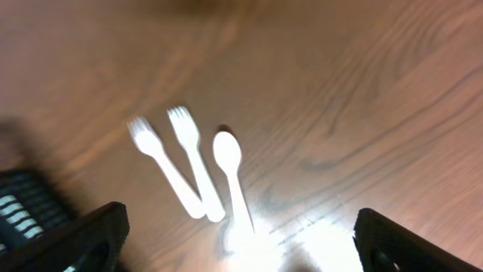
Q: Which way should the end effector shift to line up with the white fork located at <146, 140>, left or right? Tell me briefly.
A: Looks like left.
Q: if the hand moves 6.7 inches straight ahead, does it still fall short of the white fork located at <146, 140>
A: Yep.
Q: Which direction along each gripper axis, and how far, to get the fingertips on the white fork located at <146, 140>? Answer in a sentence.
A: The gripper should go 5.0 inches left, 2.9 inches down and 8.9 inches forward.
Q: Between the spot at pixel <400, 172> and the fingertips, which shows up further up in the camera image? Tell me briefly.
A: In the camera image, the spot at pixel <400, 172> appears further up.
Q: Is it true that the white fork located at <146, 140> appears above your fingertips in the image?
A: Yep.
